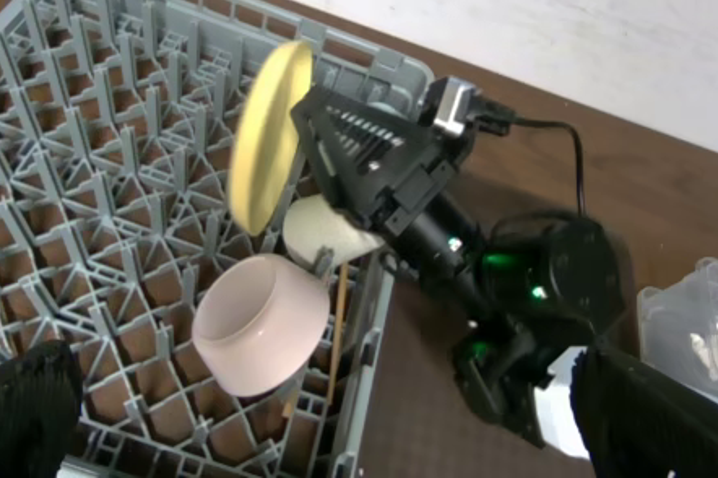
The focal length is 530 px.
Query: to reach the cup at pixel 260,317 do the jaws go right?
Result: no
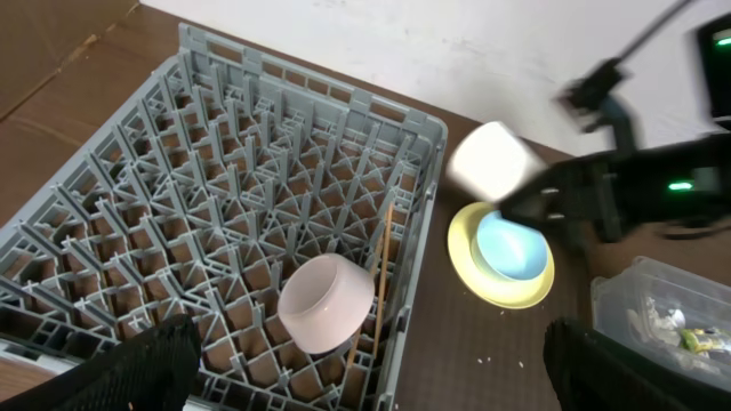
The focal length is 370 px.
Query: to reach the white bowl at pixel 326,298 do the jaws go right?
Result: no
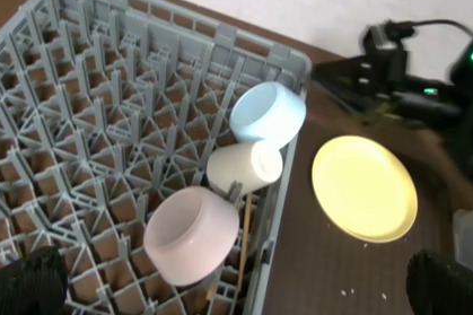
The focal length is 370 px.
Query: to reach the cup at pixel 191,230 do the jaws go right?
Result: no
